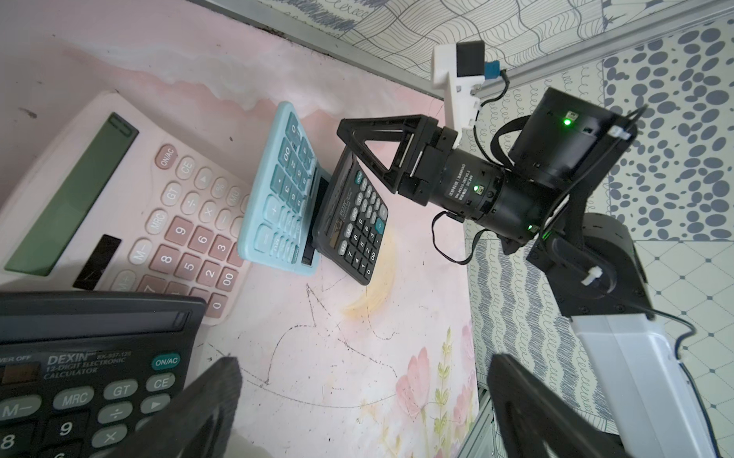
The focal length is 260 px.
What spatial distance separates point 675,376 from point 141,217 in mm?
425

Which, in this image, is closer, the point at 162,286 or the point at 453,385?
the point at 162,286

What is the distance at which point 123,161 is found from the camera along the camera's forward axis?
0.172m

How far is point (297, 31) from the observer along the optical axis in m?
0.322

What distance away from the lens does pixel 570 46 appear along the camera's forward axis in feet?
1.621

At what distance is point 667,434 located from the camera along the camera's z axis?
225 millimetres

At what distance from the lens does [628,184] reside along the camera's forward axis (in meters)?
0.490

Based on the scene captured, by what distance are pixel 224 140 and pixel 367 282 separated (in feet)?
0.748

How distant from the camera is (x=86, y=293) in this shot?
0.150m

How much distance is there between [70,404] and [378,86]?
444mm

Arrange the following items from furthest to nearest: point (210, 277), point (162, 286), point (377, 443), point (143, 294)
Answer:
point (377, 443), point (210, 277), point (162, 286), point (143, 294)

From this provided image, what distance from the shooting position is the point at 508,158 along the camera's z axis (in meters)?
0.246

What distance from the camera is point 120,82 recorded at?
0.192 metres

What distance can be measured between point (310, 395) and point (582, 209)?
325 millimetres

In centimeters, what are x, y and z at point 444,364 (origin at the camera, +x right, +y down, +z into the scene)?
(15.9, 26.0, 55.0)

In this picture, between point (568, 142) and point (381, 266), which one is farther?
point (381, 266)

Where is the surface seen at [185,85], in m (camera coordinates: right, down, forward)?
(-0.156, -0.116, 0.222)

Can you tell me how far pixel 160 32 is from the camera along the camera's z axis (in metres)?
0.209

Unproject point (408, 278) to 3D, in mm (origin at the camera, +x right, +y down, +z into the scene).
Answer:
(72, 80, 462)

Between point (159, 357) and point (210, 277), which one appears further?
point (210, 277)

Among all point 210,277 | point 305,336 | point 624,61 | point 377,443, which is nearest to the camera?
point 210,277

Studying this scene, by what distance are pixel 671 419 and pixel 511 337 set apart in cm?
47.8

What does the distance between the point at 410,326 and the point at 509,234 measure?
0.266 meters
